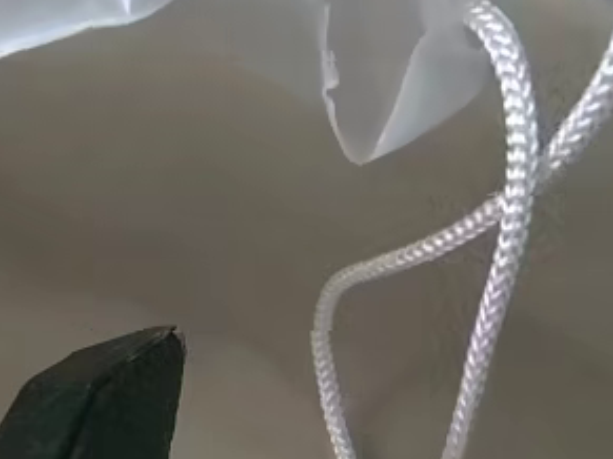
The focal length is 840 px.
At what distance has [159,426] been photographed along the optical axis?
0.091 metres

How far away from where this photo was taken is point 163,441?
0.094 m

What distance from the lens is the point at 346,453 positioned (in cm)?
13.0

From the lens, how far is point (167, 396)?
3.73 inches

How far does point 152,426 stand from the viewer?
0.088m
